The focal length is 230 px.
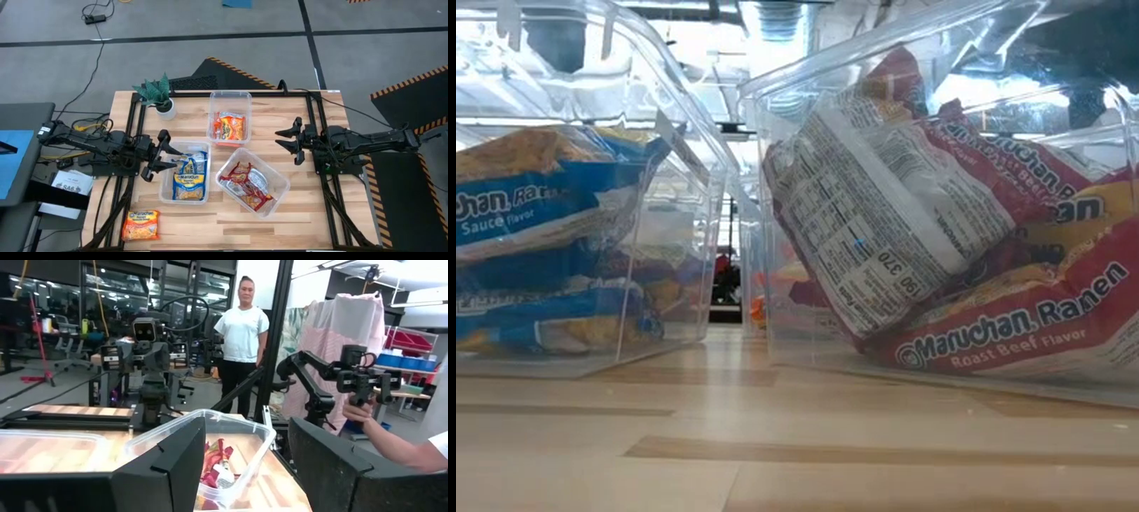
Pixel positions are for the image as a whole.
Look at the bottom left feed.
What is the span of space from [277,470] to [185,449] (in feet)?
1.975

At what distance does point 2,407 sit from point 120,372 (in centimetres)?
307.8

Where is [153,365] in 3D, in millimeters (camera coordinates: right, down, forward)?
(-163, -50, 510)

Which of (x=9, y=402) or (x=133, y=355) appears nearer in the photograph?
(x=133, y=355)

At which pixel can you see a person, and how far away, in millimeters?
(240,337), 2194 millimeters

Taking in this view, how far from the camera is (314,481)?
0.081 metres

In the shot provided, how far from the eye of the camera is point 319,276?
4.327 metres

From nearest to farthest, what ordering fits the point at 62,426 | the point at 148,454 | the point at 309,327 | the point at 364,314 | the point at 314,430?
1. the point at 148,454
2. the point at 314,430
3. the point at 62,426
4. the point at 364,314
5. the point at 309,327

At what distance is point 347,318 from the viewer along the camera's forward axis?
8.860 ft

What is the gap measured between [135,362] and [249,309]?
1.877 meters

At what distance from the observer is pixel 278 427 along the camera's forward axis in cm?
87.0

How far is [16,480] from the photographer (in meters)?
0.035

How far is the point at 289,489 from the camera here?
541mm

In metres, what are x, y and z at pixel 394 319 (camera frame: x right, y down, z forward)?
(3.780, -1.533, 5.022)

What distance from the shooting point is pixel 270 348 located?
2.505 feet

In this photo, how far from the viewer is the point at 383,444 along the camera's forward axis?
69.6 cm

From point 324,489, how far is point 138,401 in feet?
2.289

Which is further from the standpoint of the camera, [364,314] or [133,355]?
[364,314]
